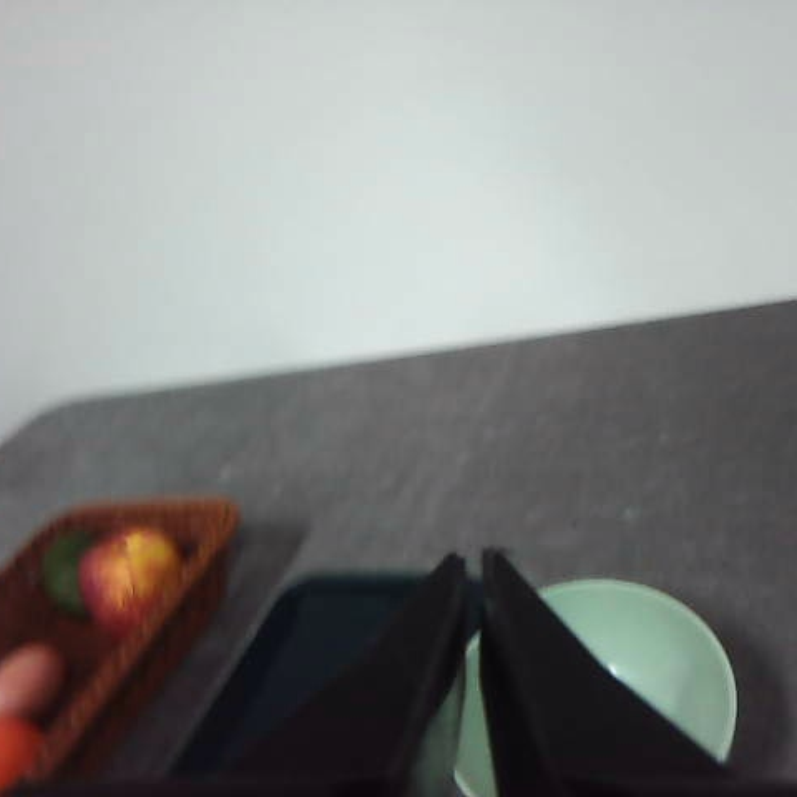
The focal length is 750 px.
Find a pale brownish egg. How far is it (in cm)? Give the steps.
Location: (24, 681)
Edge pixels: (22, 648), (22, 718)
Size in the image = 718 − 648 = 70 px
Real size ≈ 4.8 cm
Depth = focal length × real size ÷ size in the image = 750 × 4.8 ÷ 70 = 51.4 cm
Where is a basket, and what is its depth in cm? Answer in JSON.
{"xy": [85, 640], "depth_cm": 56.0}
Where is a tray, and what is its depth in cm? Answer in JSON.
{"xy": [316, 664], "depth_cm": 48.6}
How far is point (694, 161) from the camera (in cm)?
64.1
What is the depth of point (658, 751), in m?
0.07
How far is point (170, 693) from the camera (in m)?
0.50
